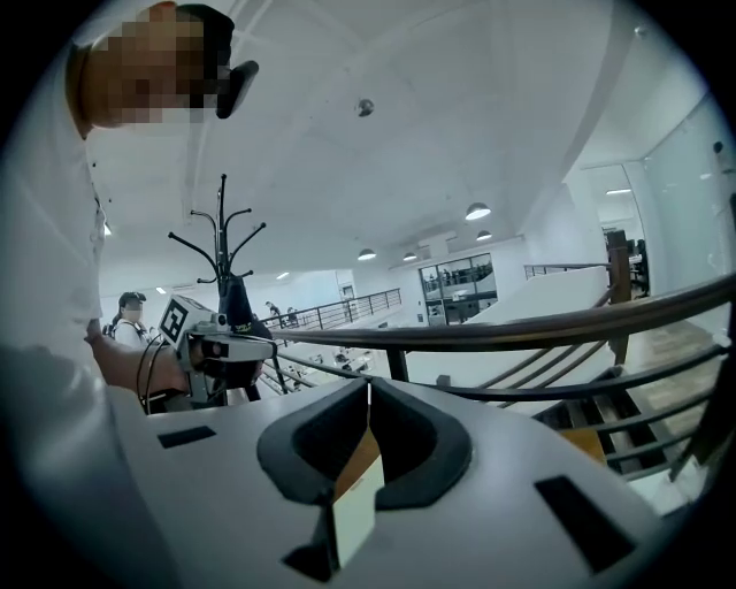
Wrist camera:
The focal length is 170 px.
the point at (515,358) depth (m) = 1.39
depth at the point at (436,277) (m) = 7.16
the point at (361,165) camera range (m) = 2.87
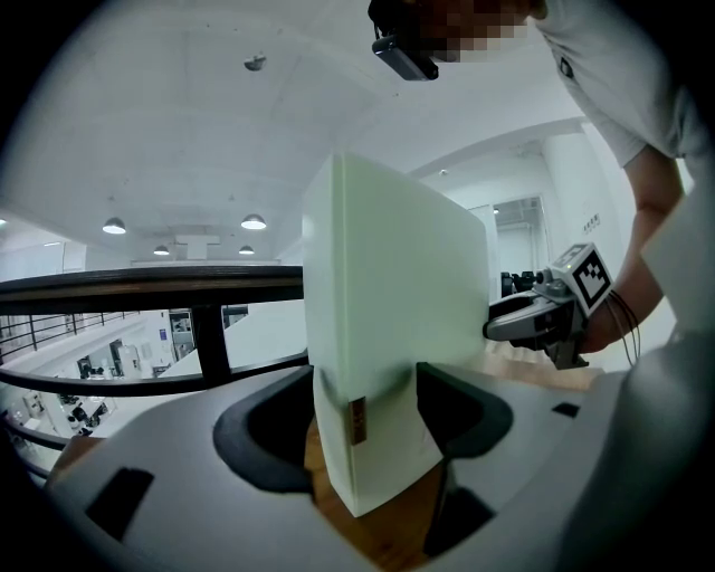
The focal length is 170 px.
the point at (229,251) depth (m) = 5.40
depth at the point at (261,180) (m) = 3.20
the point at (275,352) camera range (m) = 1.58
